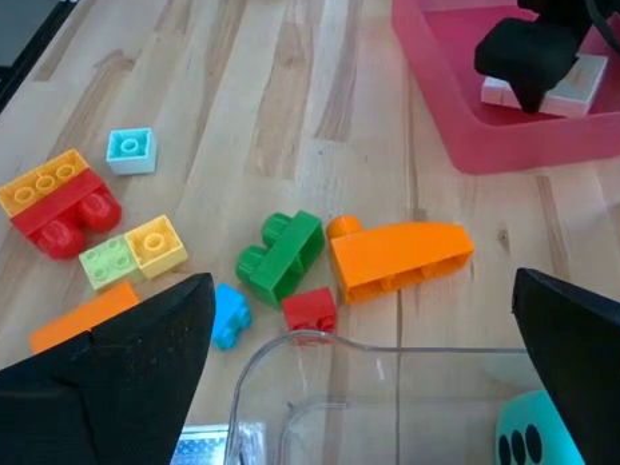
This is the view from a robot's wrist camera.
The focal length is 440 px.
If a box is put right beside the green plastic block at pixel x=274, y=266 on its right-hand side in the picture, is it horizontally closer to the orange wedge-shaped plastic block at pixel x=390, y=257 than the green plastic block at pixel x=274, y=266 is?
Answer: yes
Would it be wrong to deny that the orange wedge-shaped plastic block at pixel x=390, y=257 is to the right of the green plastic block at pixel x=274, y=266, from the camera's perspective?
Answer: yes
